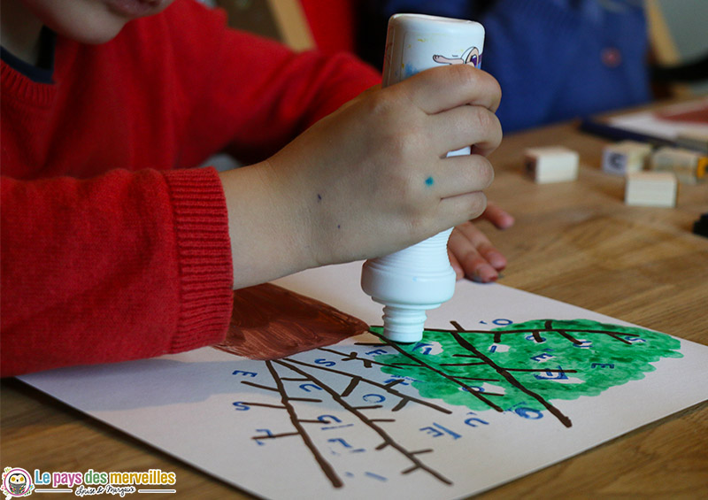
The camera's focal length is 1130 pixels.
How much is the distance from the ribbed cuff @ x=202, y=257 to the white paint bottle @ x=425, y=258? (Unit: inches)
3.5 in.
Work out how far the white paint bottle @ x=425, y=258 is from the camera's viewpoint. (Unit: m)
0.457 m.
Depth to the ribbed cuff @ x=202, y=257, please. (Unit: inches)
17.3 in.
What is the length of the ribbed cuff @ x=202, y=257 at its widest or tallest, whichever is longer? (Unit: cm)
6.9 cm.
